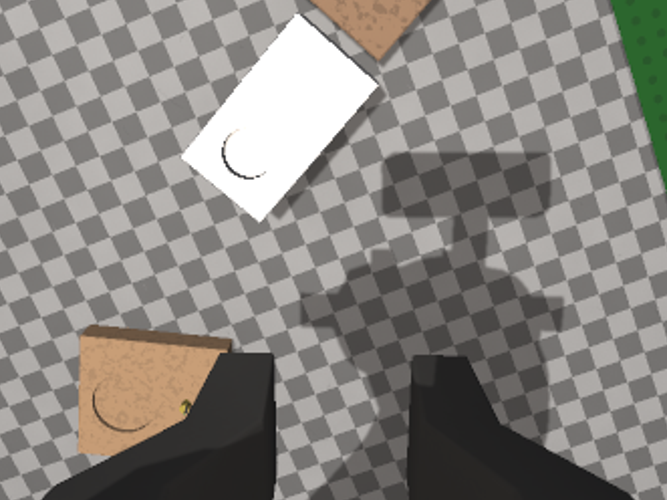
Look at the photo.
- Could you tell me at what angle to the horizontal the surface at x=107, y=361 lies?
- 0°.
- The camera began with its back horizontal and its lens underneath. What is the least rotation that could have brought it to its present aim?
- 15°.
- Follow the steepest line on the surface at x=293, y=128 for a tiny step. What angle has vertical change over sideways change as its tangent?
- 0°.
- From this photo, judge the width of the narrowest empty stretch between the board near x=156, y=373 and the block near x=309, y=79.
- 8 centimetres.
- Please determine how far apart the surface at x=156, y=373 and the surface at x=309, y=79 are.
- 17 centimetres.
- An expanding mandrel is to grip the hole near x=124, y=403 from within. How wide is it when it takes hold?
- 3 centimetres.
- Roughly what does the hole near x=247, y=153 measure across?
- 2 centimetres.
